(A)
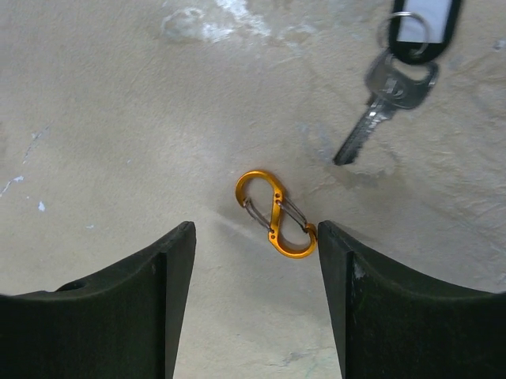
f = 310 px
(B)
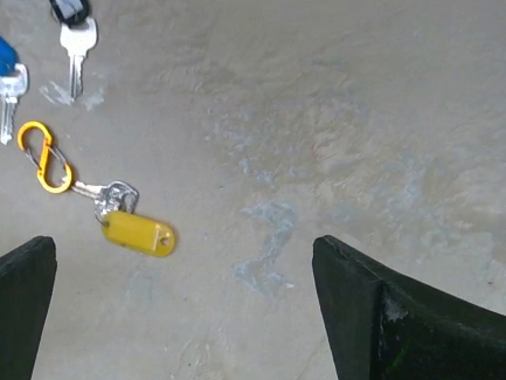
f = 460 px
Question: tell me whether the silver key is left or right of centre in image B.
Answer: Left

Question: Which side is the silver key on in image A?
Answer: Right

